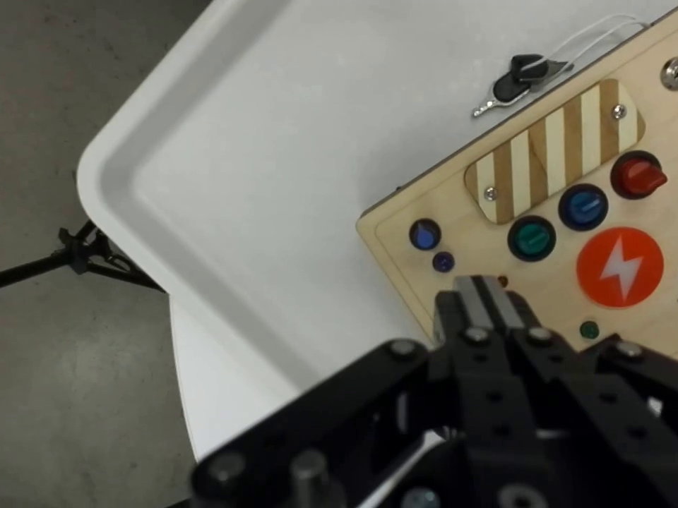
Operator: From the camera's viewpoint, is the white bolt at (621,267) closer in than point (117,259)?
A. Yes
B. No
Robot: A. Yes
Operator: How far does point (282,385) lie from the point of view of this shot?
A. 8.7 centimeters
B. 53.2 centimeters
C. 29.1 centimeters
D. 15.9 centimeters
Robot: C. 29.1 centimeters
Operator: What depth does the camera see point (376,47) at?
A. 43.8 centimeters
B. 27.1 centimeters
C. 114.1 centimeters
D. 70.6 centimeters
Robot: B. 27.1 centimeters
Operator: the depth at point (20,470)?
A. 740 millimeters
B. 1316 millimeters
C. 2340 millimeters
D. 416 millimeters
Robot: B. 1316 millimeters
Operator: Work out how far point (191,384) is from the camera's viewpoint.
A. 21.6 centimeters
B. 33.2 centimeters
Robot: B. 33.2 centimeters
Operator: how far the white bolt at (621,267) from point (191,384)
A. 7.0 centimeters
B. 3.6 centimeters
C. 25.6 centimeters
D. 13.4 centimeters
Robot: C. 25.6 centimeters
